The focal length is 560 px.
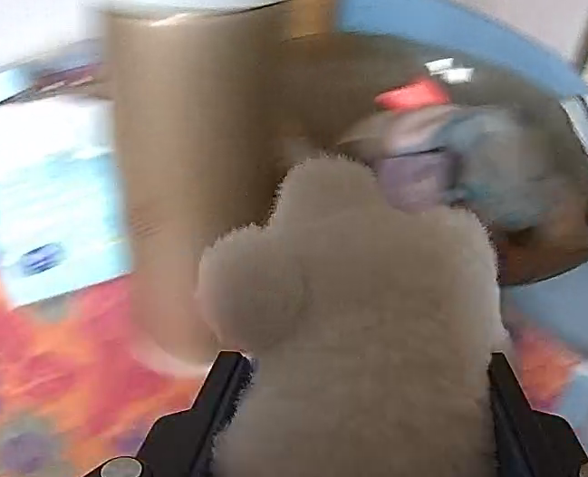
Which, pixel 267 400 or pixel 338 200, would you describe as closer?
pixel 267 400

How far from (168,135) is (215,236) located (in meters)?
0.05

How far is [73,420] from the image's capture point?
244mm

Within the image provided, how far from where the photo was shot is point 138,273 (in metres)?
0.25

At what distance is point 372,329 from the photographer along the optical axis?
0.10 metres

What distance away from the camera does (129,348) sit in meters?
0.28

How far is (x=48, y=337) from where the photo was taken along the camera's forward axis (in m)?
0.28

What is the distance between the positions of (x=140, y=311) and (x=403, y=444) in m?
0.20

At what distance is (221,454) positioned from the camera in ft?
0.29

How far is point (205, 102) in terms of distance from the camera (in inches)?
7.59

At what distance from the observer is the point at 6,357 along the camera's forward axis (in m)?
0.26

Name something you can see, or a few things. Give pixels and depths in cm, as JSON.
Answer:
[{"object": "white plush", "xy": [355, 388], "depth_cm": 9.7}]

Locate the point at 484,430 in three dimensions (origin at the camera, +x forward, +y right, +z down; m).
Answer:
(0.092, 0.033, 0.035)

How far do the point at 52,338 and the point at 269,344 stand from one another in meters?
0.21

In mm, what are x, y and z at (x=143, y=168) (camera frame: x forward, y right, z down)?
(209, -58, -26)

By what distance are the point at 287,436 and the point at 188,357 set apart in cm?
18.6

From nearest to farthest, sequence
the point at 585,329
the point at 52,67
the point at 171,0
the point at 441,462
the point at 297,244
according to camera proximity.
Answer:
the point at 441,462 → the point at 297,244 → the point at 171,0 → the point at 585,329 → the point at 52,67

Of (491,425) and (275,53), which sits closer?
(491,425)
